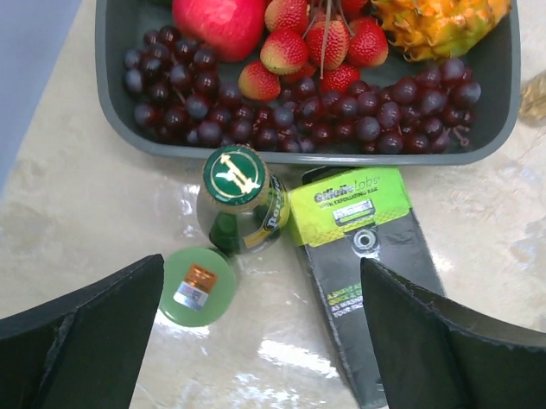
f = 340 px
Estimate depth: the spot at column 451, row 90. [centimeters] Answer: 27.6 cm
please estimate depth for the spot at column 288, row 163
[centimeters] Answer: 26.3 cm
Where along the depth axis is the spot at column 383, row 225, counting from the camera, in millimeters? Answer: 271 mm
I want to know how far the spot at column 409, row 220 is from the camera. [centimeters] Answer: 27.2 cm
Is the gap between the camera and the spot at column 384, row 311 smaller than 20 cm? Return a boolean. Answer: True
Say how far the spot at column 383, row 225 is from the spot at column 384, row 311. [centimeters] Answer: 16.7 cm
